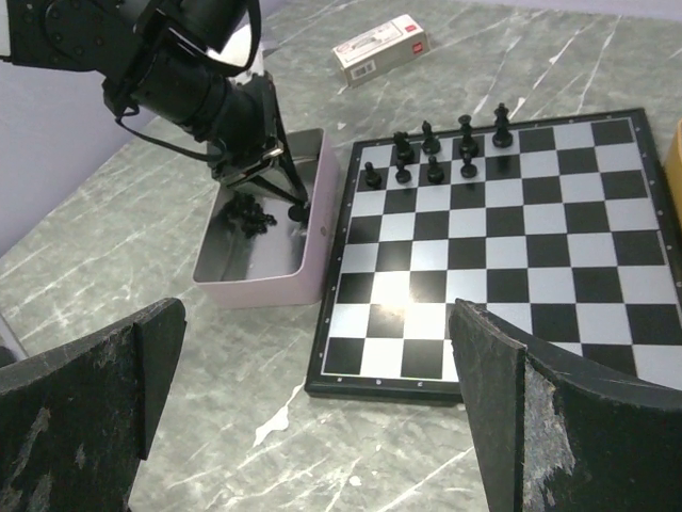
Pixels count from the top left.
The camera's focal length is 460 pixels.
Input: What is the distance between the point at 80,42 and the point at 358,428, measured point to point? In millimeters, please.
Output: 329mm
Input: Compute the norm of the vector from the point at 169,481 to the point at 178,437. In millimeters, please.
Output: 35mm
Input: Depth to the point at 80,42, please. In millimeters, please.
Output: 288mm
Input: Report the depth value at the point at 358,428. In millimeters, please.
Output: 356mm
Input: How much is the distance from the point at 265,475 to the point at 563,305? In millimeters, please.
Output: 260mm
